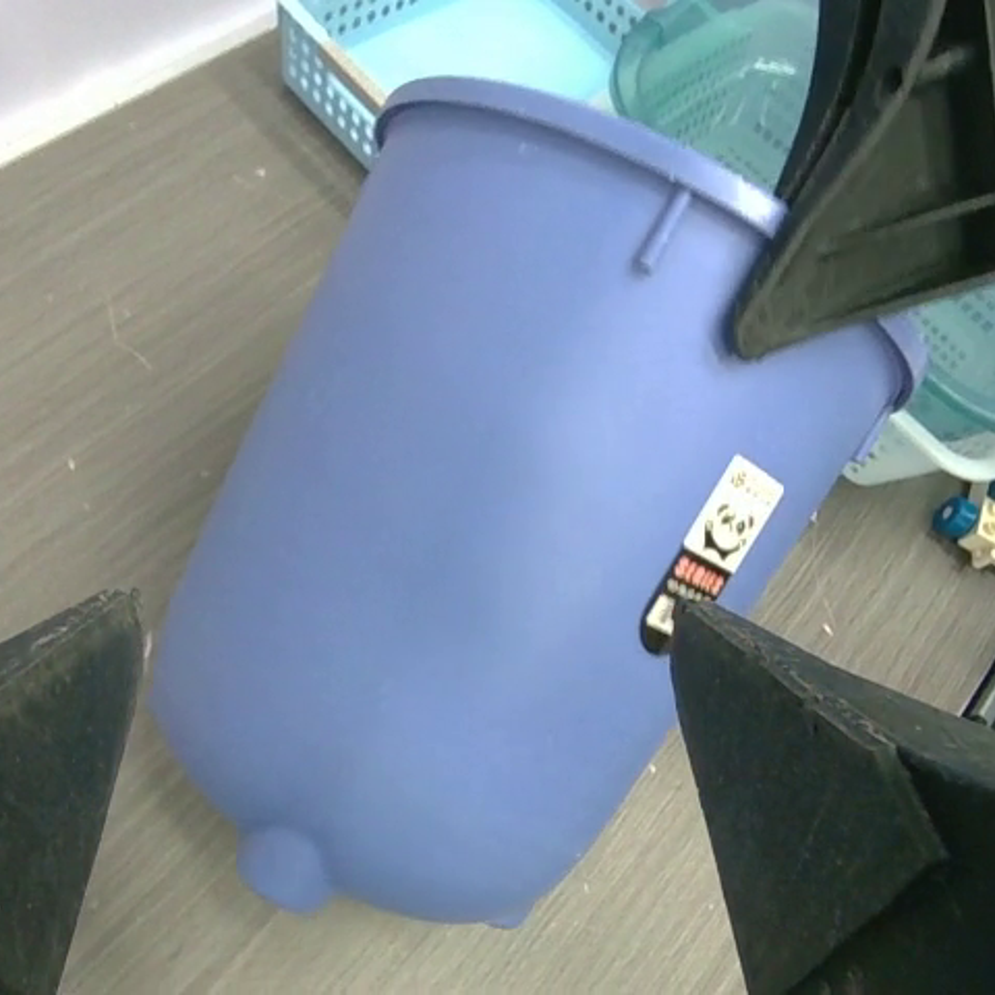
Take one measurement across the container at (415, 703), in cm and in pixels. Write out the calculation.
Physical size ≈ 26.5 cm
Edges: (366, 899), (690, 152)
Size in the image = √((690 - 366)² + (899 - 152)²) = 814 px
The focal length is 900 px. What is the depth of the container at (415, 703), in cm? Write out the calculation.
Depth = focal length · physical size / size in the image = 900 · 26.5 / 814 = 29.3 cm
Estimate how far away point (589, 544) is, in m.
0.282
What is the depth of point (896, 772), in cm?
7.9
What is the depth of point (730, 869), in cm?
12.1
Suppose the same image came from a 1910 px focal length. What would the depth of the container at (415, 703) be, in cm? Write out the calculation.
Depth = focal length · physical size / size in the image = 1910 · 26.5 / 814 = 62.2 cm
